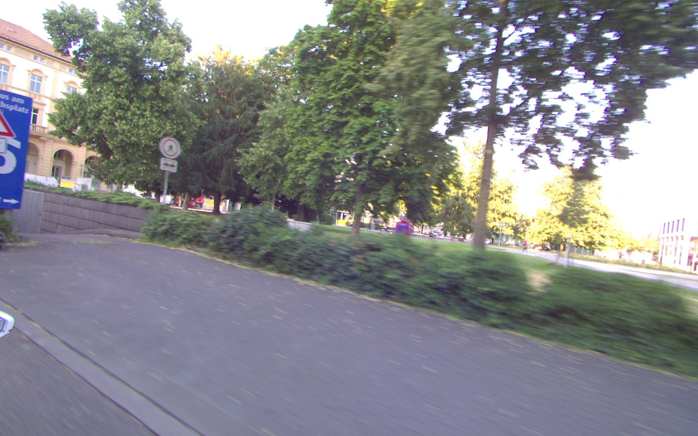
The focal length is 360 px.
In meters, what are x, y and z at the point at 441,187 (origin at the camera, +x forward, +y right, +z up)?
(17.97, 4.56, 1.94)

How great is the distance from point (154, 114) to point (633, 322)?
23.6 m

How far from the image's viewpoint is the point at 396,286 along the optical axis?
6.62m

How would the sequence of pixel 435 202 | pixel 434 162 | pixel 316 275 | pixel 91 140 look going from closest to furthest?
pixel 316 275
pixel 434 162
pixel 435 202
pixel 91 140

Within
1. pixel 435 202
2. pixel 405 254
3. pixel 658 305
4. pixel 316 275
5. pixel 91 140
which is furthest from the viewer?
pixel 91 140

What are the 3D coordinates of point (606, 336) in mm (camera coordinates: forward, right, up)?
(5033, 3585, -1469)

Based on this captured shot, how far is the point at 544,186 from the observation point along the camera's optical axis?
3052 inches

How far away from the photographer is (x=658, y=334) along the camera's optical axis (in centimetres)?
487

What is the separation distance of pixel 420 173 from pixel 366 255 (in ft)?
32.6

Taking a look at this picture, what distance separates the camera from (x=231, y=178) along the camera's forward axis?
29.6m

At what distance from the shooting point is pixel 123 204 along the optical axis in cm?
1254

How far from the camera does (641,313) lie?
4878 millimetres

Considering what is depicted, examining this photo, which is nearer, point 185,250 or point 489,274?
point 489,274

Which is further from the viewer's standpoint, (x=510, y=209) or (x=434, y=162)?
(x=510, y=209)

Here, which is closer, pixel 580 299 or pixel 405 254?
pixel 580 299

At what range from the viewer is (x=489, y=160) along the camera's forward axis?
10.5 meters

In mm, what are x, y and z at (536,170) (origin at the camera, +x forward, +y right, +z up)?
(12330, 6398, 1887)

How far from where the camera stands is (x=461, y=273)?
594 cm

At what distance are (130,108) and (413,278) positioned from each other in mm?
20328

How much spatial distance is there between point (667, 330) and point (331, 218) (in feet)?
196

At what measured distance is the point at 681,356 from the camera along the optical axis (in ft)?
15.2

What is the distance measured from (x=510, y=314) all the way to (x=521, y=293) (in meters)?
0.37

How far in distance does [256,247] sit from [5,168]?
590 cm
